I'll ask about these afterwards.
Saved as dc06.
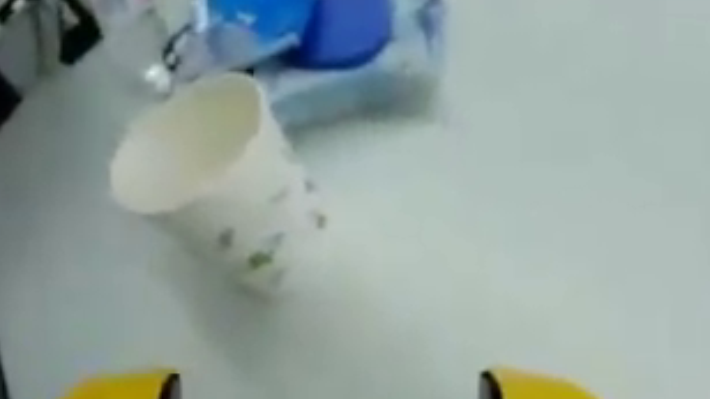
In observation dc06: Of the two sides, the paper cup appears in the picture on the left.
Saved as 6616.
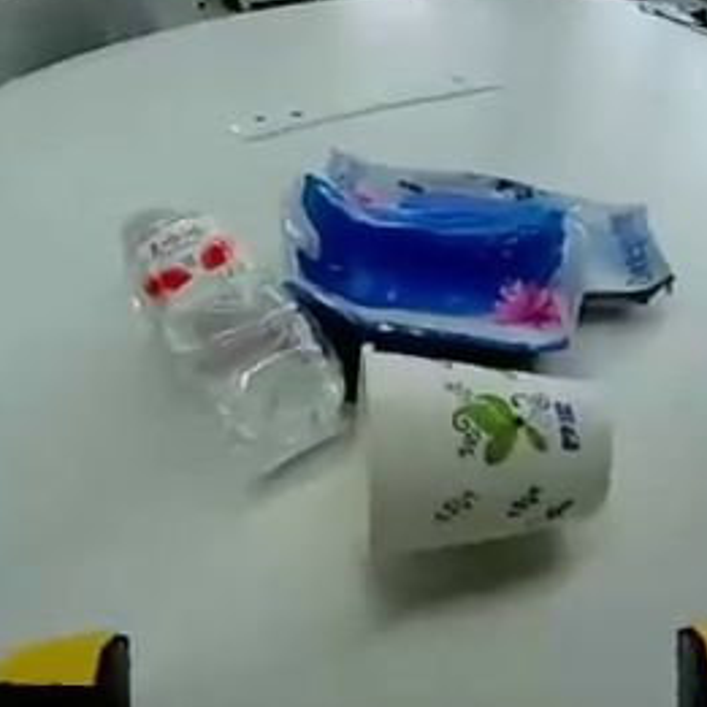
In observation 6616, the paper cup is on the right.
